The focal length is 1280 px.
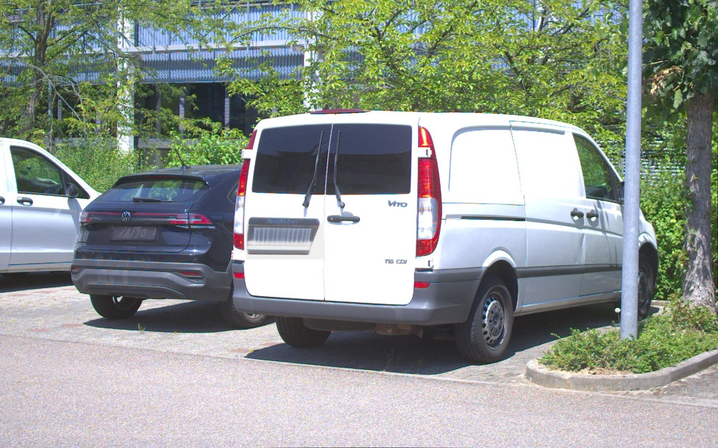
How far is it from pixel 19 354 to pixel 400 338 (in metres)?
3.29

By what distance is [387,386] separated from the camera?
29.1 feet

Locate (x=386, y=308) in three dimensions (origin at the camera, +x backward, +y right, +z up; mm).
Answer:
(-9065, 213, -625)

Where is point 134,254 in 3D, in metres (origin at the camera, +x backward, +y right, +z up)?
(-11.39, -1.97, -0.31)

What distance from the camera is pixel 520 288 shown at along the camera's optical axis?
991 cm

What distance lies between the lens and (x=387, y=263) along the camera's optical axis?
29.7 feet

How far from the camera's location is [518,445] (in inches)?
280

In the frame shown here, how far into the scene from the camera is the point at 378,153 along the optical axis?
9.06 m

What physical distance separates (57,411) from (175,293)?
3097 mm

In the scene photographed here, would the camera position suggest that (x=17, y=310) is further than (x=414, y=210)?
Yes

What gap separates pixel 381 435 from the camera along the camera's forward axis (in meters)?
7.33

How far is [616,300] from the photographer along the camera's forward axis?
11.6 m

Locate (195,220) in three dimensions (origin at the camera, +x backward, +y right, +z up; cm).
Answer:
(-1124, -141, 0)

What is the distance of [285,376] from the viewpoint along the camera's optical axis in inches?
365

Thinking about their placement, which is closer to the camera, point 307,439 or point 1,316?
point 307,439

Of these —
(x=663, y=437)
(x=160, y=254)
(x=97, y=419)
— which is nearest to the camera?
(x=663, y=437)

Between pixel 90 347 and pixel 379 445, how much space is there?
14.6 ft

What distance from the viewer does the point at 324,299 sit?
933 cm

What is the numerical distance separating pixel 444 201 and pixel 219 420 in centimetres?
224

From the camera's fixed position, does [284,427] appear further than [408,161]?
No

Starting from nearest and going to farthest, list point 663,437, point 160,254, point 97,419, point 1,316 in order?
point 663,437
point 97,419
point 160,254
point 1,316

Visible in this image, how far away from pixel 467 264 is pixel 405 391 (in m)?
1.03

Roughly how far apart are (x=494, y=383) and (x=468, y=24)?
9.94 metres
